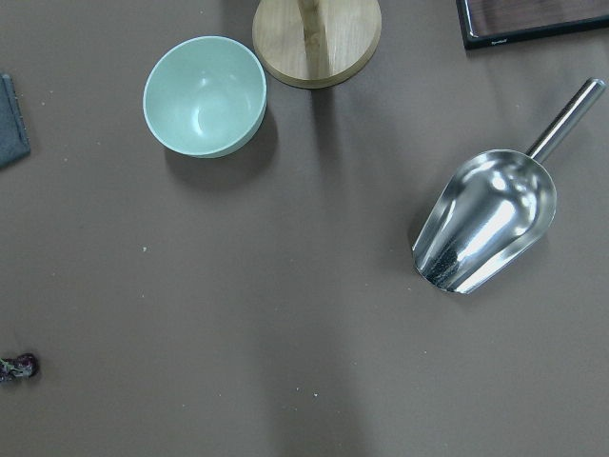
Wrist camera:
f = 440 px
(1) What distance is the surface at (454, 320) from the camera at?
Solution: The z-distance from the camera to the surface at (454, 320) is 43.8cm.
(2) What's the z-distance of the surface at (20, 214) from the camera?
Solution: In this image, the depth of the surface at (20, 214) is roughly 53.2cm.
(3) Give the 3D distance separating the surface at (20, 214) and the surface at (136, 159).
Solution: The straight-line distance between the surface at (20, 214) and the surface at (136, 159) is 16.0cm.
